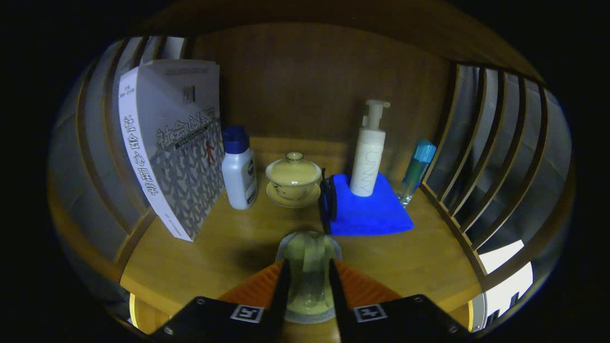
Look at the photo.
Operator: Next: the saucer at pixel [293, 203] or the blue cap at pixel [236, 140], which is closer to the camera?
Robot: In the depth comparison of the saucer at pixel [293, 203] and the blue cap at pixel [236, 140], the closer one is the blue cap.
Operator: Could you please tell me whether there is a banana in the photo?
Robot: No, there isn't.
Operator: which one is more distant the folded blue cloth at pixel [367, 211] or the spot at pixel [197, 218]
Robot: In terms of distance to the camera, between the folded blue cloth at pixel [367, 211] and the spot at pixel [197, 218] the larger belongs to the folded blue cloth at pixel [367, 211].
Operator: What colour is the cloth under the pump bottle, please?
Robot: The cloth is bright blue.
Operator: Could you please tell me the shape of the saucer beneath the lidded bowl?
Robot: Round.
